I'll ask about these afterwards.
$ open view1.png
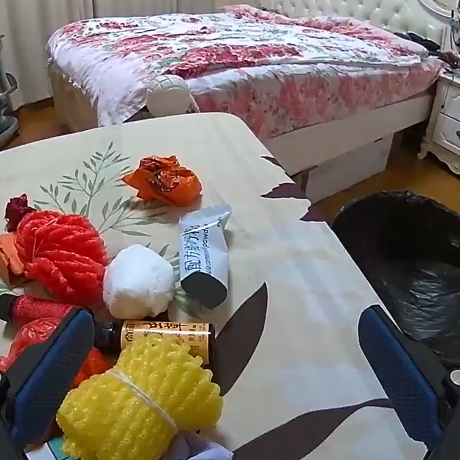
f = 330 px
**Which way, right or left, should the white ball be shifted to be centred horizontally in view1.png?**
Right.

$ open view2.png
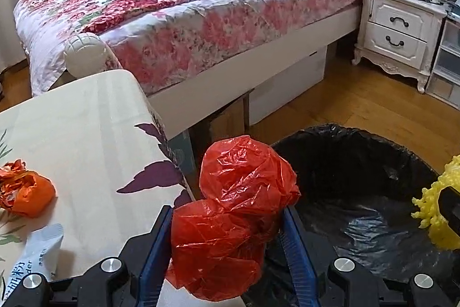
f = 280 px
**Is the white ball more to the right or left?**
Left.

